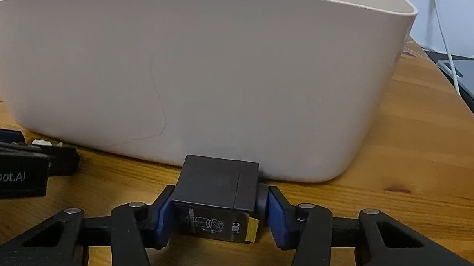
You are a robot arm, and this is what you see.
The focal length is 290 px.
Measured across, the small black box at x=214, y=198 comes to four centimetres.
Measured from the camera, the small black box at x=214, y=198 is twelve centimetres away.
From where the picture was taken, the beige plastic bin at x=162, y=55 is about twelve centimetres away.
